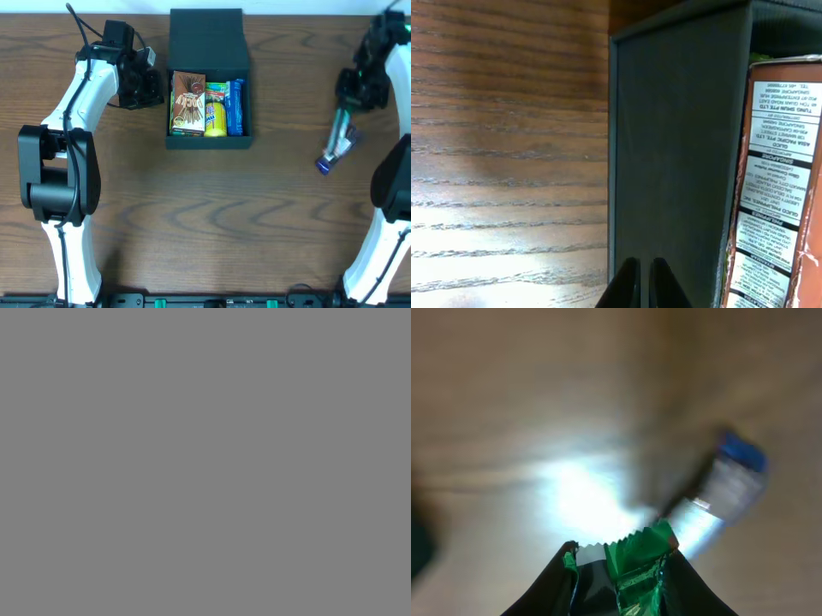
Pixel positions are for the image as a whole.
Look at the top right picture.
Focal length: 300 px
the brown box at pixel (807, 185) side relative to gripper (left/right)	right
